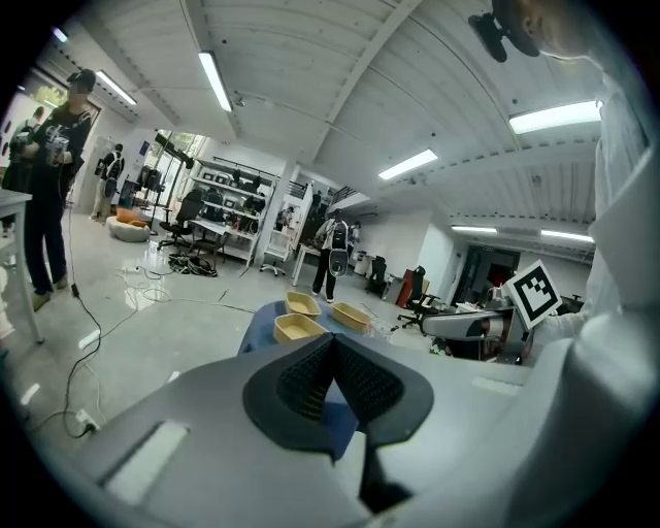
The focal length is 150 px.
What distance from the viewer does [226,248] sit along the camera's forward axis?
9.723 ft

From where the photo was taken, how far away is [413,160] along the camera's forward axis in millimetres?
1813

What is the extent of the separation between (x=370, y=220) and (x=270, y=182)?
13.757 ft

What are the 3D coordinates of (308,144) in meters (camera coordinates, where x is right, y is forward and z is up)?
(-0.508, 2.827, 2.413)

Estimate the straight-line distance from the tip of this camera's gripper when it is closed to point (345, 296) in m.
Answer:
3.210

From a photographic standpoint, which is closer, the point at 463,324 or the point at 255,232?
the point at 463,324

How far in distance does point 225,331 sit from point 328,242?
1886mm

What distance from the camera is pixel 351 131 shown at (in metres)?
2.132

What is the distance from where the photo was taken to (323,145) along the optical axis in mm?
2748

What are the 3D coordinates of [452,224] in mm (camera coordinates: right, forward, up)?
(3386, 3745, 997)

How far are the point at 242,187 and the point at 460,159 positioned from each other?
152.29 inches

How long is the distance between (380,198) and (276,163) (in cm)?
540.8

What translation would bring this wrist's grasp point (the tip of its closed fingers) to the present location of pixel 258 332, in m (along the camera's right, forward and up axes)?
(-0.201, 0.248, -0.137)

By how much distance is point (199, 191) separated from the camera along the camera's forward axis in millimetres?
2375

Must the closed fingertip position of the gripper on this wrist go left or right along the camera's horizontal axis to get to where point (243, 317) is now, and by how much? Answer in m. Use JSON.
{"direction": "left", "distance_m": 0.892}

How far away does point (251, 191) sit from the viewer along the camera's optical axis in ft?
8.910

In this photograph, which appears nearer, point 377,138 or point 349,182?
point 377,138

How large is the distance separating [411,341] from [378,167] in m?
3.308

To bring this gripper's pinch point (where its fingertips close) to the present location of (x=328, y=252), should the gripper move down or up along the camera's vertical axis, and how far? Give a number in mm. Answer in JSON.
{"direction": "up", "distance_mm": 174}

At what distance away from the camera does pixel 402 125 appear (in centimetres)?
164.6

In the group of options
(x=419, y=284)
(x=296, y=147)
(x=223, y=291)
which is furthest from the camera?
(x=296, y=147)

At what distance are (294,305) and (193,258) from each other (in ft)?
7.486

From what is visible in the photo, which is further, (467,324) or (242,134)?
(242,134)

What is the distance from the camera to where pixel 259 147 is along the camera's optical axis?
296.6cm

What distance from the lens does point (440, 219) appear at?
3.791 m

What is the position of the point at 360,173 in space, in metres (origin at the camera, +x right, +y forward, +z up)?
(0.664, 3.476, 2.082)

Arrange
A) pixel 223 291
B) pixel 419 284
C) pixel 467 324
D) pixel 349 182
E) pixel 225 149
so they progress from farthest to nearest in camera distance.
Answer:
pixel 225 149 → pixel 349 182 → pixel 419 284 → pixel 223 291 → pixel 467 324
